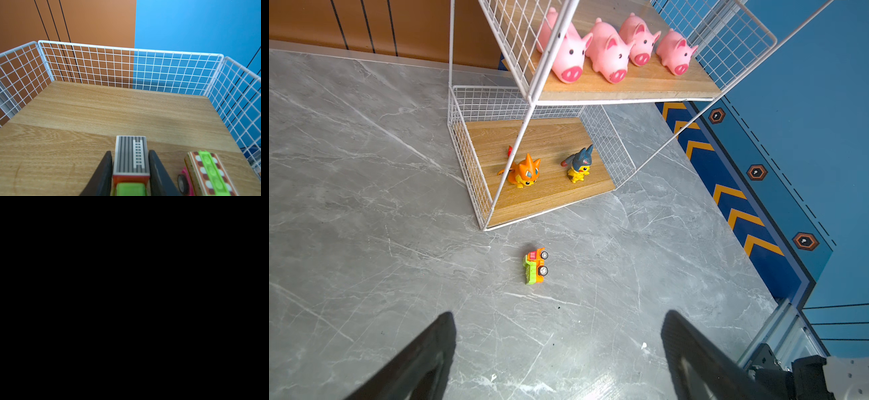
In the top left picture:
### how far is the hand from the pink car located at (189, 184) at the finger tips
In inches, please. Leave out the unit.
2.1

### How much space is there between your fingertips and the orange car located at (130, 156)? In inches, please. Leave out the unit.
0.4

